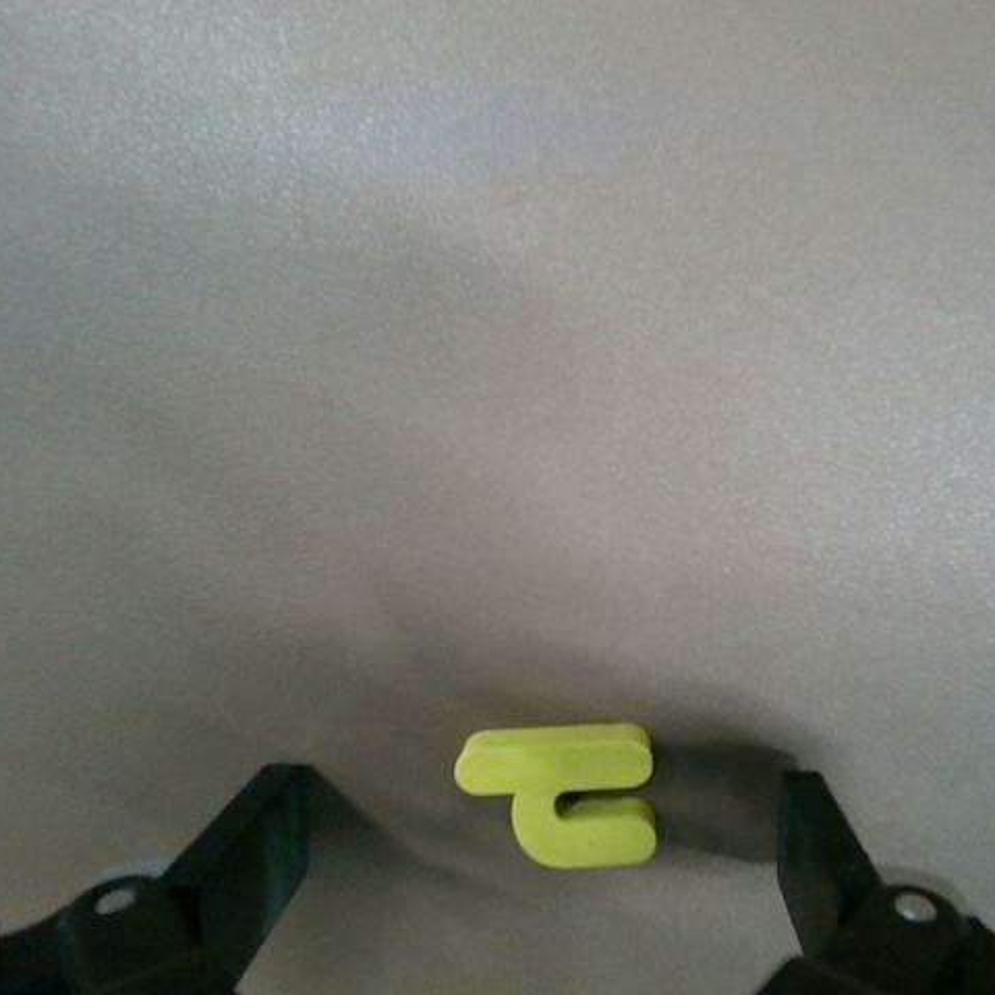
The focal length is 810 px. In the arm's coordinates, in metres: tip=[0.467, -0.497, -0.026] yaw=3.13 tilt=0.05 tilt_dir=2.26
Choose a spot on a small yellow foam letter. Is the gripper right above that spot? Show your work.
Small yellow foam letter: pixel (544, 765)
Where the gripper would land: (544, 810)
Error right in the image ≈ 0.001 m
Error up in the image ≈ 0.021 m
Image right, in the arm's axes = (cos(yaw), sin(yaw)) = (cos(3.13), sin(3.13)) = (-1.000, 0.012)
Image up, in the arm's axes = (-sin(yaw), cos(yaw)) = (-0.012, -1.000)
Move = error right * image right + error up * image up = 0.001 * (-1.000, 0.012) + 0.021 * (-0.012, -1.000) = (-0.001, -0.021) m
Target = tip + move = (0.467, -0.497) + (-0.001, -0.021) = (0.466, -0.518) m
Length of the move = sqrt((-0.001)^2 + (-0.021)^2) = 0.021 m
Lined up (within 0.02 m)? 0.021 >= 0.02, so no
